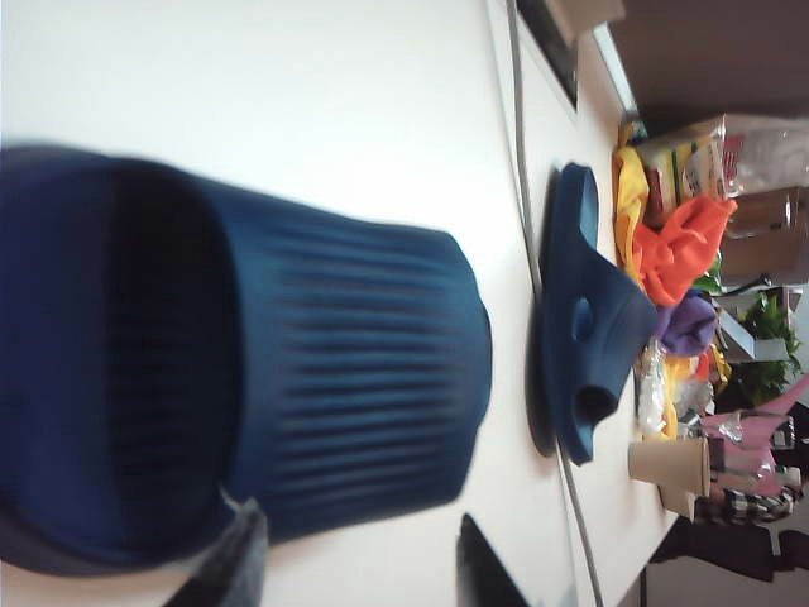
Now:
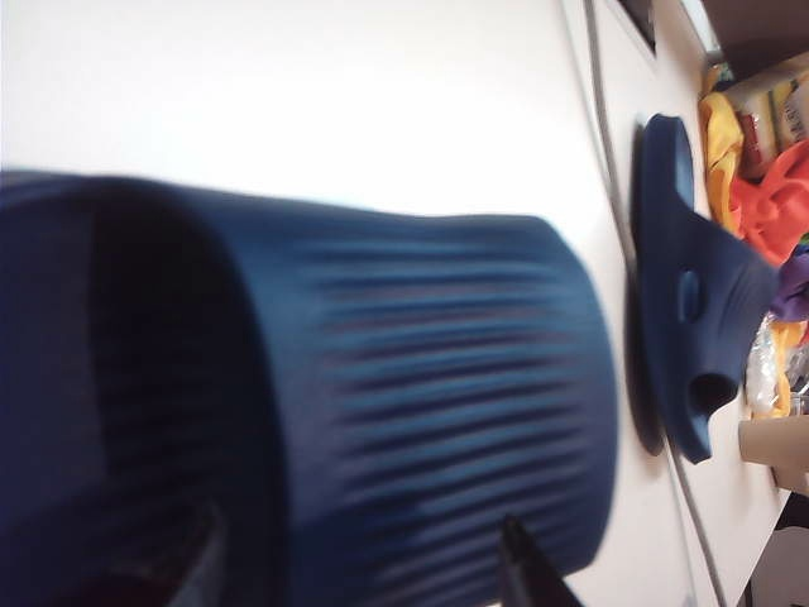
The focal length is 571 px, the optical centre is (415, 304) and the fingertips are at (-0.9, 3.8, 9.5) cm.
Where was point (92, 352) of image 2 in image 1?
[106, 288]
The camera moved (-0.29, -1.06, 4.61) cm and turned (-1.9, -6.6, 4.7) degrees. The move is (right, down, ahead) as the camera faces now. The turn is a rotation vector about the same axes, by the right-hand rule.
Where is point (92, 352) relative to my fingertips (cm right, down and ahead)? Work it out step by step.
Match in image 1: (106, 288)
Lens distortion: small
Without the rotation = (106, 288) rotated by (1.9, 6.6, -4.7) degrees = (185, 292)
Disparity in x = 185 - 92 = 93 px
Pixels from centre = 185 - 415 = -230 px
Depth = (focal length * move right - pixels from centre * move ahead) / disparity = (571 * (-0.29) - (-230) * 4.61) / 93 = (-165.59 - (-1060.3)) / 93 = 894.71 / 93 = 9.6 cm
Right of the camera = (x - centre x) * depth / focal length = (92 - 415) * 9.6 / 571 = -5.4 cm
Down from the camera = (y - centre y) * depth / focal length = (352 - 304) * 9.6 / 571 = 0.8 cm
Offset = (right, down, depth) - fingertips = (-5.4, 0.8, 9.6) - (-0.9, 3.8, 9.5) = (-4.5, -3.0, 0.1) cm
Between the fingers? no
